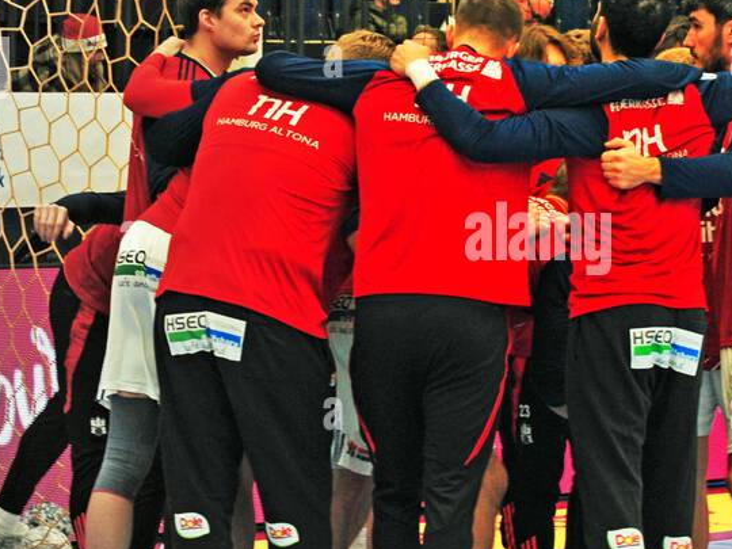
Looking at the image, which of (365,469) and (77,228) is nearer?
(365,469)

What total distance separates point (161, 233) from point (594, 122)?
156 cm

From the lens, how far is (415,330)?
275 inches

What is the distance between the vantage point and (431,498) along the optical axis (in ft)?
23.0

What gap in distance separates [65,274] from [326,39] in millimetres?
6850

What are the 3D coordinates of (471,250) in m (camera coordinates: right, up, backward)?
(0.33, 0.08, -6.99)

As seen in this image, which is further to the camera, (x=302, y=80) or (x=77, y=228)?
(x=77, y=228)

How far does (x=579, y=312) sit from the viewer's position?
707 cm

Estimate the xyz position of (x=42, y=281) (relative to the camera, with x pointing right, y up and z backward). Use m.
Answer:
(-1.50, -0.03, -10.62)

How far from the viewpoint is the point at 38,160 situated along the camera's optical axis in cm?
1099

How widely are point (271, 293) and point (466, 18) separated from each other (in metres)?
1.07

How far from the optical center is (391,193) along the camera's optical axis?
7.07 meters

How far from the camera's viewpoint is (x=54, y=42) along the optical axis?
1130cm

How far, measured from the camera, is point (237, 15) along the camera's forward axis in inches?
307

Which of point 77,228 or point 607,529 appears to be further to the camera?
point 77,228

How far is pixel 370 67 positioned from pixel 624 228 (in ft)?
3.16

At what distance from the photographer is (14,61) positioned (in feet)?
42.6

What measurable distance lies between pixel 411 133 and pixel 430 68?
22cm

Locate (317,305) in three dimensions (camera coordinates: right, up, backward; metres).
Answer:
(-0.15, -0.10, -7.21)

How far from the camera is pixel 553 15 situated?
16.6 metres

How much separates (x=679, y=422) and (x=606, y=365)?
1.11 ft
